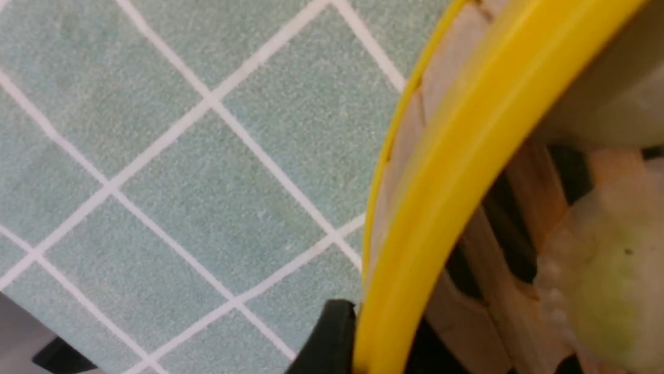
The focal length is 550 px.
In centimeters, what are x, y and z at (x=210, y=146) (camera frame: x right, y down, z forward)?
(-3.1, -1.0, 14.1)

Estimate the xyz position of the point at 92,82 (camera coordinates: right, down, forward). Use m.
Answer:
(-0.059, -0.026, 0.138)

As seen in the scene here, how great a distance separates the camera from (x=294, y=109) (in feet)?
0.435

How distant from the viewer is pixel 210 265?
157mm

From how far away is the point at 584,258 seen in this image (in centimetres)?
10.6

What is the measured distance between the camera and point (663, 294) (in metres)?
0.101

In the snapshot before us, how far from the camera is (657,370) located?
0.107 m

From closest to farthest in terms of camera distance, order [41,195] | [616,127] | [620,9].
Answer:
[620,9] < [616,127] < [41,195]

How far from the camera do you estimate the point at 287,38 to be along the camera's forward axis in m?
0.126

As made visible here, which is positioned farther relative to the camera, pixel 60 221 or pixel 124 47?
pixel 60 221

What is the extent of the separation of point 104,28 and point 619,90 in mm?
111

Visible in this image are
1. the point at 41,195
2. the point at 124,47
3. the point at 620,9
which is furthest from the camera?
the point at 41,195

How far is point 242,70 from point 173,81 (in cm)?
1.8

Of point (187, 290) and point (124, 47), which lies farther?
point (187, 290)

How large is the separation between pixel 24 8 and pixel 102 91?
0.025 m

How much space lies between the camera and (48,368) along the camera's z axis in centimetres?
31.5

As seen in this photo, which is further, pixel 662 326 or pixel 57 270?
pixel 57 270

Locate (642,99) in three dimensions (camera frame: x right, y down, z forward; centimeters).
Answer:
(4.7, -1.3, 8.3)

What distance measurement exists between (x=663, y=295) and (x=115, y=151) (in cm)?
13.0

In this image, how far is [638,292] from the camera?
4.00 inches

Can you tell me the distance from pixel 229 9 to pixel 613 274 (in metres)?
0.098

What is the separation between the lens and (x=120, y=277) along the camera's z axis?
0.165m

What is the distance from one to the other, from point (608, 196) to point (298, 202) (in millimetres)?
74
